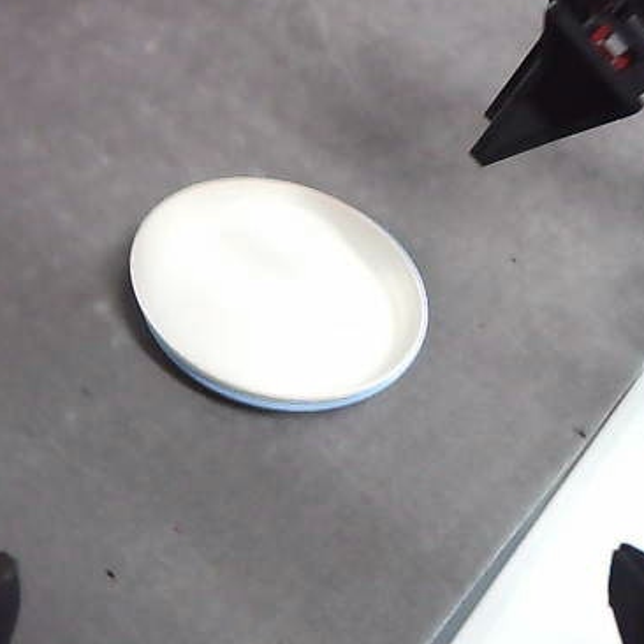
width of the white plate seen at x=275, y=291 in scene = 19.8 centimeters.
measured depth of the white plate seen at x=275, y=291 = 56.4 centimeters.
